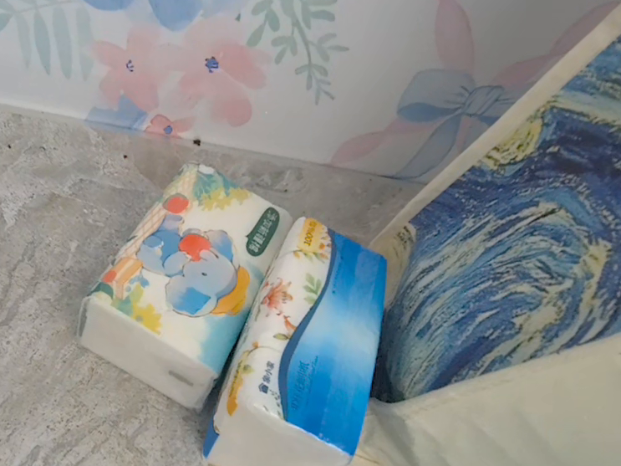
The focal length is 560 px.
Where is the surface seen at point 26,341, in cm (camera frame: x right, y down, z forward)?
(-18.2, 6.5, 32.6)

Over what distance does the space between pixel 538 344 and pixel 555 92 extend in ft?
0.379

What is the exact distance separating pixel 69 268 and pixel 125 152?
0.394ft

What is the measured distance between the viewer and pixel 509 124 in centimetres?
34.2

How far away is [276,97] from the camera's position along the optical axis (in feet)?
1.669

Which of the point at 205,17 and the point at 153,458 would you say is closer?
the point at 153,458

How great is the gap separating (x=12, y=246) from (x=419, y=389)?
27.8 centimetres

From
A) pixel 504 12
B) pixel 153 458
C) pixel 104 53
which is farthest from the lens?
pixel 504 12

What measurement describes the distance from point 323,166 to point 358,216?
58 millimetres

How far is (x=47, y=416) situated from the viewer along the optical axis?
305 millimetres

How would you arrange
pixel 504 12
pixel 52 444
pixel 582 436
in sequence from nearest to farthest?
pixel 582 436 → pixel 52 444 → pixel 504 12

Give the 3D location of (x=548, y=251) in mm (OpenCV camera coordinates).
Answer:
(103, 11, 293)

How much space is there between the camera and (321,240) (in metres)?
0.358

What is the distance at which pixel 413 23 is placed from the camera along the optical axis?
0.489m

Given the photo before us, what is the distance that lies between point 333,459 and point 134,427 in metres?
0.125

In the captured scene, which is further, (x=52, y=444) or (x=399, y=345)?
(x=399, y=345)

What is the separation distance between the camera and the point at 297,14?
1.518 feet

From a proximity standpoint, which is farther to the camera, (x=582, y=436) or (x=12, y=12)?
(x=12, y=12)

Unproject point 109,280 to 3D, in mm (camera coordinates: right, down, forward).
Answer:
(-120, 26, 318)

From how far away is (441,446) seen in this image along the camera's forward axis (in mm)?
319

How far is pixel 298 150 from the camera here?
55.3 cm

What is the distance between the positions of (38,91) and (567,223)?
0.392m

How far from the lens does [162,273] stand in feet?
1.091
